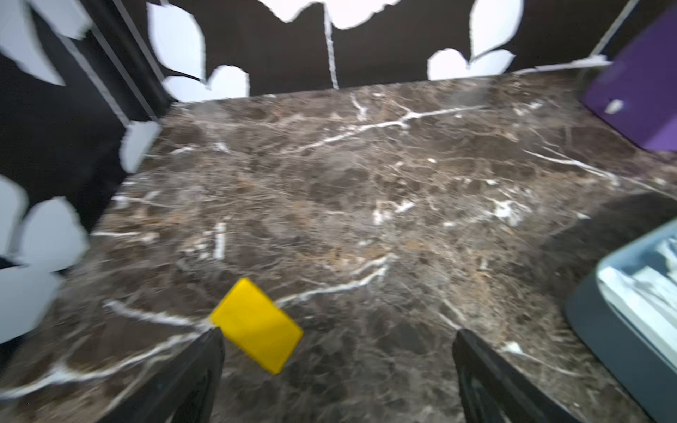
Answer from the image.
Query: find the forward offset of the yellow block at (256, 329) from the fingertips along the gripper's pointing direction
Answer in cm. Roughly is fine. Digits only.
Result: 4
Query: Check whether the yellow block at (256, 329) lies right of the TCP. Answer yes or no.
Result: no
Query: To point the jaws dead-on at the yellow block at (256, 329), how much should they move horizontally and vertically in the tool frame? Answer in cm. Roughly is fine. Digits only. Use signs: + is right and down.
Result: [-5, 5]
